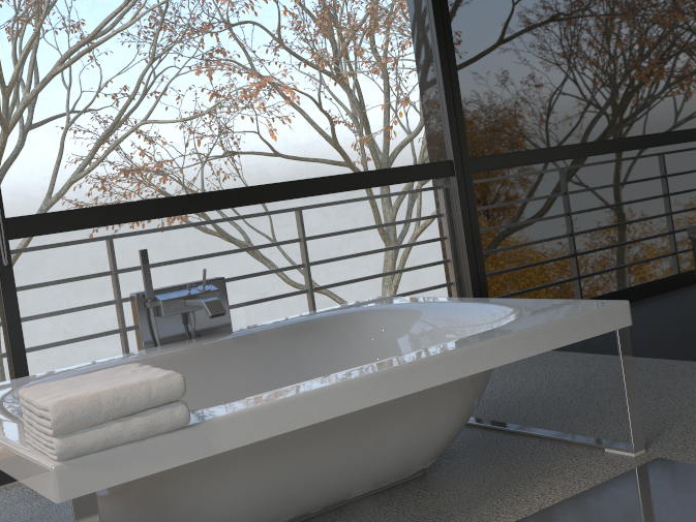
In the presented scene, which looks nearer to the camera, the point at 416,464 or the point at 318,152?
the point at 416,464

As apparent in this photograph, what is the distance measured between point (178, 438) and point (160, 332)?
150cm

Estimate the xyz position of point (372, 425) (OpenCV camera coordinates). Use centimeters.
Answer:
(7, 49, 274)

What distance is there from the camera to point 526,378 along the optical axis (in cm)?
438

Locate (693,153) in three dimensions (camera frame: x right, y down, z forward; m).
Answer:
(1.51, -0.47, 4.11)

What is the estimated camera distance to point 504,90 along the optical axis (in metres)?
4.91

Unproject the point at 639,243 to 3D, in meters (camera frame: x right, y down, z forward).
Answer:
(1.37, -0.09, 4.40)

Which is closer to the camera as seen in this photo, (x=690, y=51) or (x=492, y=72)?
(x=690, y=51)

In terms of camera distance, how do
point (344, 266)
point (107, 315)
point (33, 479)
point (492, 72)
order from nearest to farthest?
point (33, 479)
point (492, 72)
point (107, 315)
point (344, 266)

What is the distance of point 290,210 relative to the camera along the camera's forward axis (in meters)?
7.89

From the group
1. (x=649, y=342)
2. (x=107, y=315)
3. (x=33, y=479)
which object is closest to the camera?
(x=33, y=479)

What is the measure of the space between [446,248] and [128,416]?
748 cm

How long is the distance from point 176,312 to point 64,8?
2921 millimetres

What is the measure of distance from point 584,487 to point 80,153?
12.2ft

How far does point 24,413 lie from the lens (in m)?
2.13

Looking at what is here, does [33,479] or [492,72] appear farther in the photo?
[492,72]

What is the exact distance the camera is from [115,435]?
1.99m

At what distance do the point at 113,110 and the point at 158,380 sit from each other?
392 centimetres

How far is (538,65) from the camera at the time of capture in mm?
4701

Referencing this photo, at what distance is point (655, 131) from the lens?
4238 mm

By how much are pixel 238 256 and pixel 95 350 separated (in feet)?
3.73

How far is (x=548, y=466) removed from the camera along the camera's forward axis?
308 cm

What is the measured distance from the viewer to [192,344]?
344 centimetres
